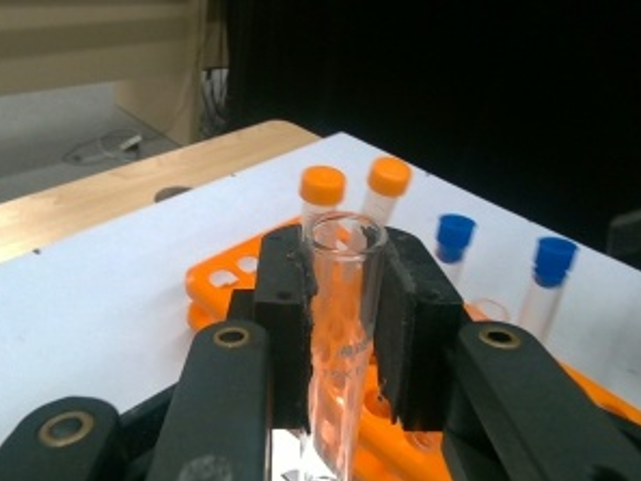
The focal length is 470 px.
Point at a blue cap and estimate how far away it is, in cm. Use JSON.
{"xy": [557, 249], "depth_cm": 20.6}
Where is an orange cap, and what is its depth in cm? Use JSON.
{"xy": [322, 186], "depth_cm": 21.6}
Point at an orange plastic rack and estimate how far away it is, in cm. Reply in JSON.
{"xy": [402, 475], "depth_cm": 20.4}
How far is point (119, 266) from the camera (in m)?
0.341
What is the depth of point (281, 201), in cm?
44.4
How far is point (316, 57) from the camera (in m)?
1.345
